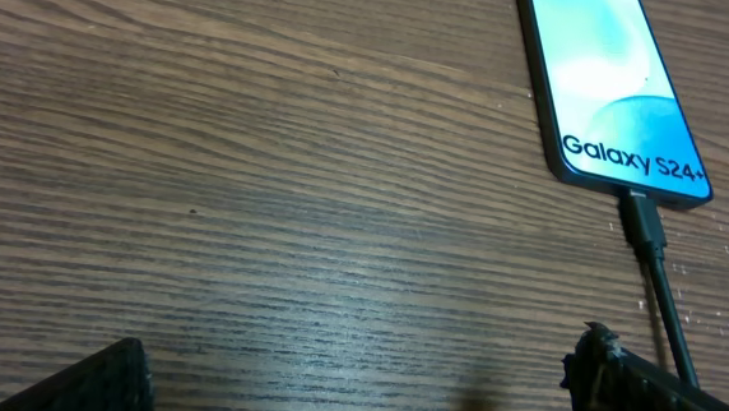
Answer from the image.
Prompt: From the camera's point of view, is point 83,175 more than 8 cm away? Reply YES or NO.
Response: YES

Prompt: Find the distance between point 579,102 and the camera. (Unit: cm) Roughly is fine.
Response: 18 cm

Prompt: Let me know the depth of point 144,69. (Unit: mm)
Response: 137 mm

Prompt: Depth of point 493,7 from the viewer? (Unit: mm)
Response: 211 mm

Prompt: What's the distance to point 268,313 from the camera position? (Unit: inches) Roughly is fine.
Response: 4 in

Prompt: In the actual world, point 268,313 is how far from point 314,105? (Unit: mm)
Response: 76 mm

